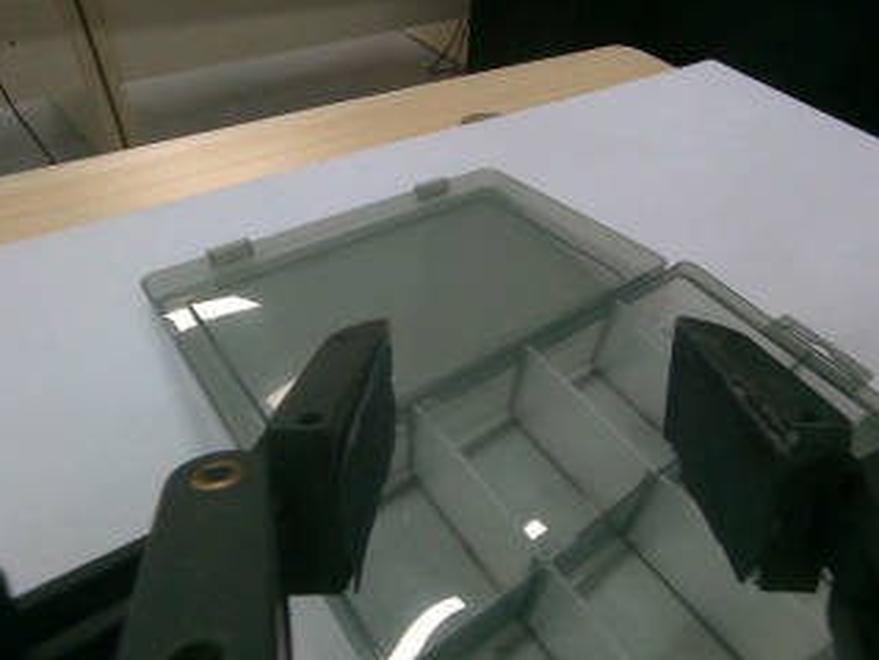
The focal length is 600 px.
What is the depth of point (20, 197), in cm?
34.2
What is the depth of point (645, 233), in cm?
35.1
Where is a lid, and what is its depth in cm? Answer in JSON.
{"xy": [471, 260], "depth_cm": 31.2}
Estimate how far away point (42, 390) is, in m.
0.230
